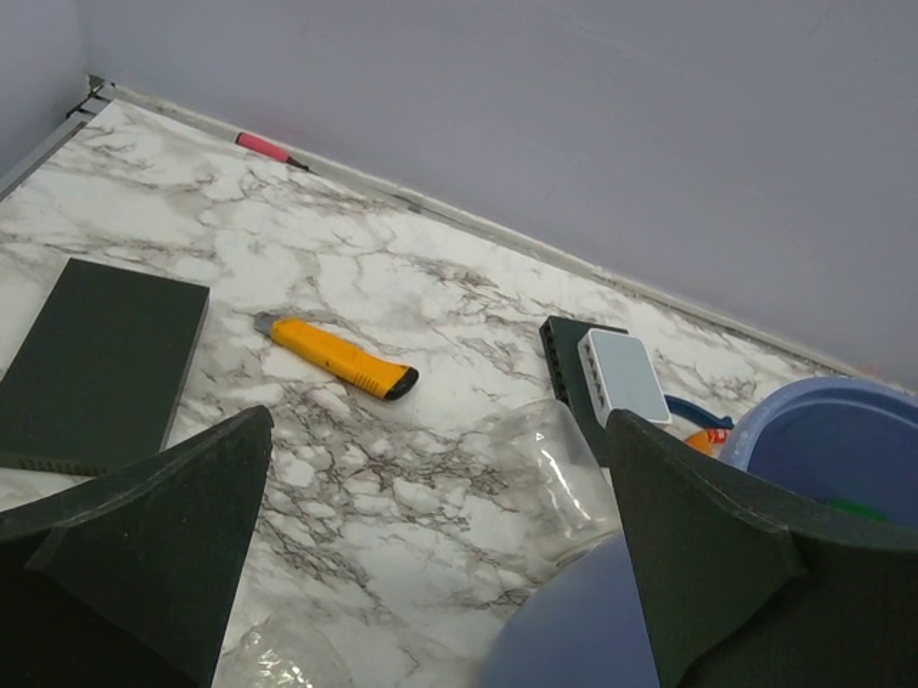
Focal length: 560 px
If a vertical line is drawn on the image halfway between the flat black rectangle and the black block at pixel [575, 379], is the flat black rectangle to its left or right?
Left

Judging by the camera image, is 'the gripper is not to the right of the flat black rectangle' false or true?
False

